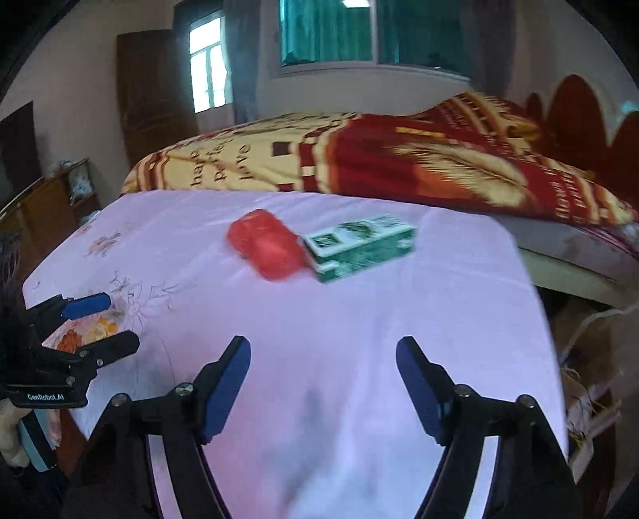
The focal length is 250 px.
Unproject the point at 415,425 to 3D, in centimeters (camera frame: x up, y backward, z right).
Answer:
(-10.9, -14.4, 6.7)

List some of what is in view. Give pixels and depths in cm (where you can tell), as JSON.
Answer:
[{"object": "pink flowered sheet", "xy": [360, 319], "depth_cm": 22.9}, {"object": "wooden cabinet", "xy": [48, 208]}, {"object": "crumpled red plastic bag", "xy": [270, 246], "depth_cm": 27.1}]

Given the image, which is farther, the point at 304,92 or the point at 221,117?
the point at 221,117

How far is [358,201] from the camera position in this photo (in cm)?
43.4

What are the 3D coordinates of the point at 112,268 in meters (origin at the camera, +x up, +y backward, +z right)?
(0.011, -0.322, -0.379)

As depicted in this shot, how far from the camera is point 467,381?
6.45 inches

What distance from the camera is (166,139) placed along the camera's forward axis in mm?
1844

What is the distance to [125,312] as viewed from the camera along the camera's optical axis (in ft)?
0.802

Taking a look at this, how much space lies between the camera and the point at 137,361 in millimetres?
191

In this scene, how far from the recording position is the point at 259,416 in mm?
158

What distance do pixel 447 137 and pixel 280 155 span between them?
0.509m

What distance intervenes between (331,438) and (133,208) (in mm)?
728

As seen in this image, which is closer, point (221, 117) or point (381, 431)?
point (381, 431)

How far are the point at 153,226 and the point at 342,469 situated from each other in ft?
1.760

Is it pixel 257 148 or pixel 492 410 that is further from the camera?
pixel 257 148

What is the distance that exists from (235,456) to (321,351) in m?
0.114

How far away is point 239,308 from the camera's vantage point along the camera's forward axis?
0.815 feet

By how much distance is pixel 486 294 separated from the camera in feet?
0.779
